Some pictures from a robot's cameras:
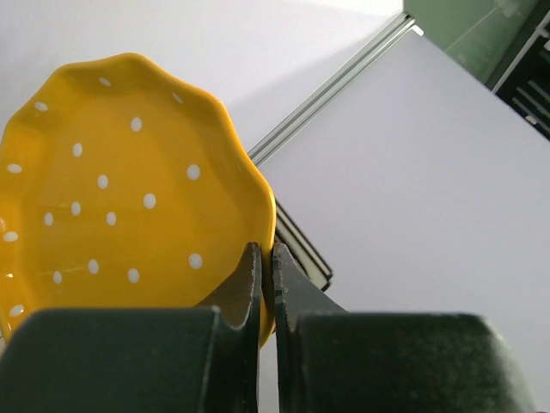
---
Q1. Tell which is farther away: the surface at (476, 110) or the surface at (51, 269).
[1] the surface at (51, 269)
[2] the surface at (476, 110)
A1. [2] the surface at (476, 110)

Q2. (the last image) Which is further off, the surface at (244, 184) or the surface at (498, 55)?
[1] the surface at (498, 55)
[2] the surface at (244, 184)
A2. [1] the surface at (498, 55)

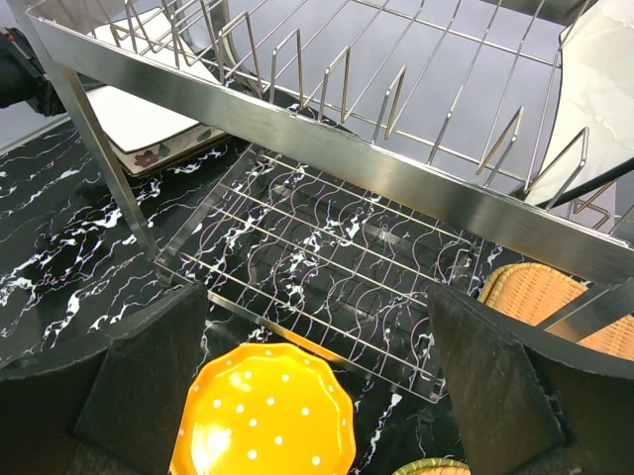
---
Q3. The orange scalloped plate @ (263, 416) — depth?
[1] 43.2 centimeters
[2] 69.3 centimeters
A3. [1] 43.2 centimeters

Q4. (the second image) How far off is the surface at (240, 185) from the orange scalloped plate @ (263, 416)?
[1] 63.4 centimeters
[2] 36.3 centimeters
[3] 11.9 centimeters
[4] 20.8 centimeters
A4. [2] 36.3 centimeters

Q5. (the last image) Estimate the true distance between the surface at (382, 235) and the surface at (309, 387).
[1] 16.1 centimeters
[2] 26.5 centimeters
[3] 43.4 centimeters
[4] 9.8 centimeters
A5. [2] 26.5 centimeters

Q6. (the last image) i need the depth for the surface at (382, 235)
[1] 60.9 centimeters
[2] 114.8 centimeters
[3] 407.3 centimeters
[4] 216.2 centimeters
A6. [1] 60.9 centimeters

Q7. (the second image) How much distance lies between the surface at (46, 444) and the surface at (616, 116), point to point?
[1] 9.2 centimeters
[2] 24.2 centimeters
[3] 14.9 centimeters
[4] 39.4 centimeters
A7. [2] 24.2 centimeters

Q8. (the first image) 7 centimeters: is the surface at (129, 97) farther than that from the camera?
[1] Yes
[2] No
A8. [1] Yes

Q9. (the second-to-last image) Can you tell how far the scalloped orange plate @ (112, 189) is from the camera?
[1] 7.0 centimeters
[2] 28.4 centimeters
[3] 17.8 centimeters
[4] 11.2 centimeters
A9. [3] 17.8 centimeters

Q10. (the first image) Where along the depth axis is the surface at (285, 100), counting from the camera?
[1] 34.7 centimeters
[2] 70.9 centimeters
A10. [2] 70.9 centimeters

